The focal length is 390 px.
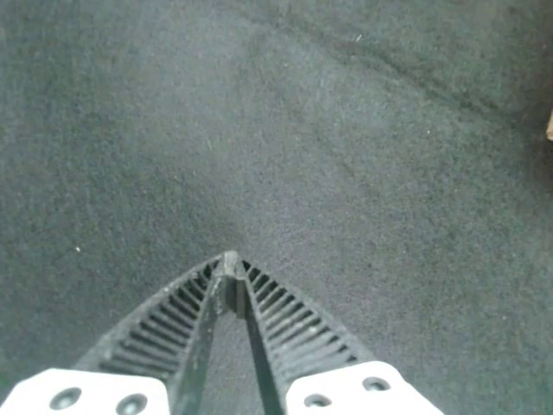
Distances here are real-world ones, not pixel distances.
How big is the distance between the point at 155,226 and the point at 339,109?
8.8cm

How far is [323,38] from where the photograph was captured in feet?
0.556

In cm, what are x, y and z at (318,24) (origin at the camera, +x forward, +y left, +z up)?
(17.0, -2.2, 7.6)

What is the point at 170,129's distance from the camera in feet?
0.518

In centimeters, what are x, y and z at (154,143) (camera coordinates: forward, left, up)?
(15.6, 4.5, 2.3)

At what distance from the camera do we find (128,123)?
15.7cm

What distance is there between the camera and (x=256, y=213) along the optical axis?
0.153 m

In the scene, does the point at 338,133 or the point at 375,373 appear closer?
the point at 375,373

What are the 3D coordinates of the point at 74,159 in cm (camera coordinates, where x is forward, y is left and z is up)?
(15.3, 7.5, 1.6)

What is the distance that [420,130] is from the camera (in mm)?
164

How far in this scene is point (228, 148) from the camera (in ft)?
0.516

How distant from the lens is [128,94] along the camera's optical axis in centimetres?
16.0

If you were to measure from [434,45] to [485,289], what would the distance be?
10.5 cm

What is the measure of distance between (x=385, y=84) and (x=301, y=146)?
0.152 ft

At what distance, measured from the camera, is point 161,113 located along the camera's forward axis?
0.159 meters

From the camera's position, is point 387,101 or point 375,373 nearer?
point 375,373

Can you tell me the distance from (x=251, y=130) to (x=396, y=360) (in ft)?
0.339

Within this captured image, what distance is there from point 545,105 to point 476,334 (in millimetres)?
103

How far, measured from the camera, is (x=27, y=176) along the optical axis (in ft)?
0.496

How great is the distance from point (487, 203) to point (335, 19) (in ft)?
0.329

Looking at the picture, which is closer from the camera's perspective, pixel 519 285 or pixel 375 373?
pixel 375 373
